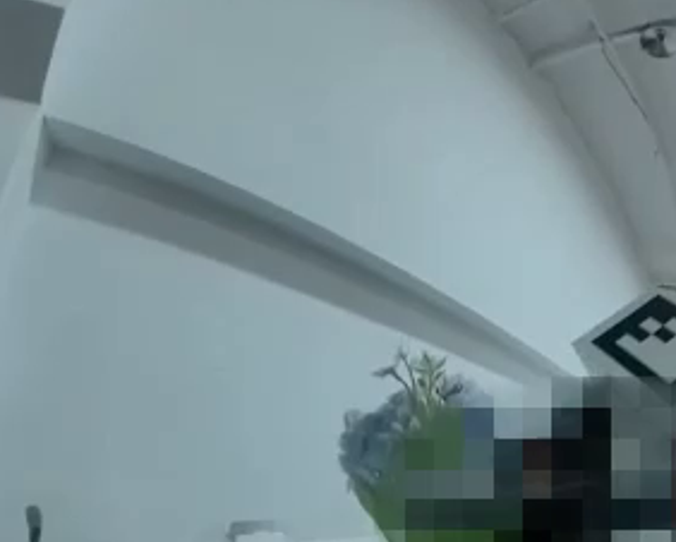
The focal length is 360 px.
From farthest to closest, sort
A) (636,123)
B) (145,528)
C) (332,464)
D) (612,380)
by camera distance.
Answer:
(636,123) → (332,464) → (145,528) → (612,380)

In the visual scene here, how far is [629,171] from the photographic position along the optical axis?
239.6 centimetres

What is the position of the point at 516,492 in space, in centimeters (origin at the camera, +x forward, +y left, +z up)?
(12.2, -7.7, -9.0)

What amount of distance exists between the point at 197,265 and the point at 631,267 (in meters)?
3.613

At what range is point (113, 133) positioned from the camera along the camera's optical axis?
2.516ft

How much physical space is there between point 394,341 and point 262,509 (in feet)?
2.413

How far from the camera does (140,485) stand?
2.509ft

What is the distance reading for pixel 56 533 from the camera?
0.621 metres

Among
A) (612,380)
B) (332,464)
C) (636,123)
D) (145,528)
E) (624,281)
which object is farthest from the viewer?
(624,281)

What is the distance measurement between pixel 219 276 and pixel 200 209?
0.187 meters

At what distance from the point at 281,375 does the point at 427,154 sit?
3.019ft

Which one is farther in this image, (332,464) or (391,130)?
(391,130)

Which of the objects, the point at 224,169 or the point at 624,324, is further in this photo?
the point at 224,169

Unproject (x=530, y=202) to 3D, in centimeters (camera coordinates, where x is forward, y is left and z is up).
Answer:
(174.3, -94.7, 38.6)

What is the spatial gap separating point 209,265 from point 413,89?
3.101 feet

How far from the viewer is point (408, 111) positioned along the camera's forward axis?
50.99 inches

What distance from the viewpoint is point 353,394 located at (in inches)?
45.63

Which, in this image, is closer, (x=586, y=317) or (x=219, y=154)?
(x=219, y=154)

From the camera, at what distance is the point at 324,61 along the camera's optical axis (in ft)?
3.642

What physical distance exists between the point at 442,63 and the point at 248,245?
109.7cm

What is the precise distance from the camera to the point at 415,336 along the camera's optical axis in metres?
1.348

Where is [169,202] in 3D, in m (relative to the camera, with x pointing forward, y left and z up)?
(0.945, 0.434, 0.192)

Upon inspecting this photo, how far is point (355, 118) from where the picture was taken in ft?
3.781
